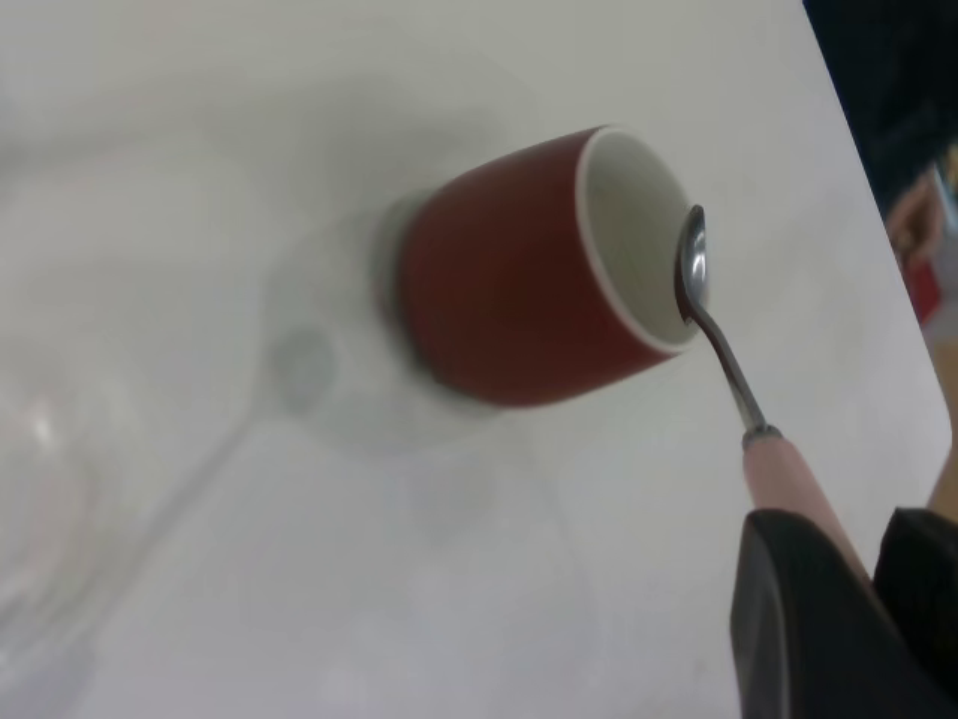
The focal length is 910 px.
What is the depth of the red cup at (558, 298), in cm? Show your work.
Actual size ≈ 8.5 cm
Edges: (511, 155), (589, 389)
Size in the image = √((589 - 511)² + (389 - 155)²) = 247 px
Depth = focal length · actual size / size in the image = 910 · 8.5 / 247 = 31.3 cm
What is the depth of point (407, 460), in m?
0.32
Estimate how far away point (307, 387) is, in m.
0.30
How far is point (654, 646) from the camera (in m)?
0.41
